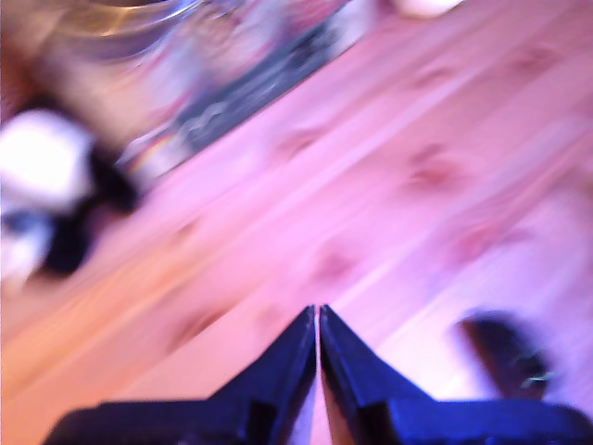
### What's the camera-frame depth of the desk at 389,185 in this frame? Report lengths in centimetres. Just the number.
38.5

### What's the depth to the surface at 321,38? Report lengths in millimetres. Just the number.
445

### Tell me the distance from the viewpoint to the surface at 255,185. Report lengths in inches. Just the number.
15.8

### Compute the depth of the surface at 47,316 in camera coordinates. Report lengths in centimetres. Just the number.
35.0

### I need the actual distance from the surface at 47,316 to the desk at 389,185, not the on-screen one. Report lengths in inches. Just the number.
12.4

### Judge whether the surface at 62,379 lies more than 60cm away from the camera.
No

